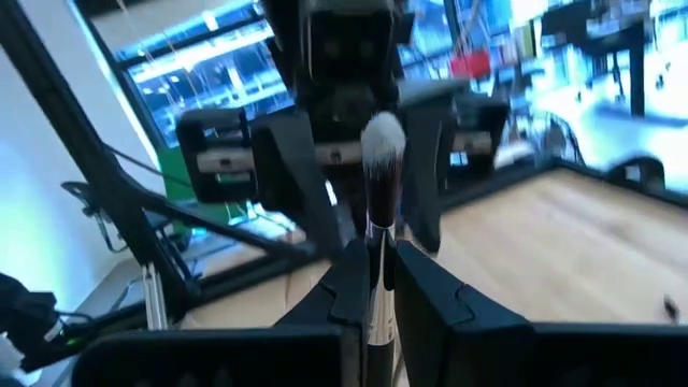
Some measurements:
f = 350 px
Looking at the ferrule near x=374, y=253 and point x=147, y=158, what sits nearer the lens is the ferrule near x=374, y=253.
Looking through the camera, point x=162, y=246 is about 0.6 m away.
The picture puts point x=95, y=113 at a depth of 2.8 m.
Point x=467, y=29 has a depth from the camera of 2.6 m.
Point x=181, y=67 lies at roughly 3.0 m from the camera.
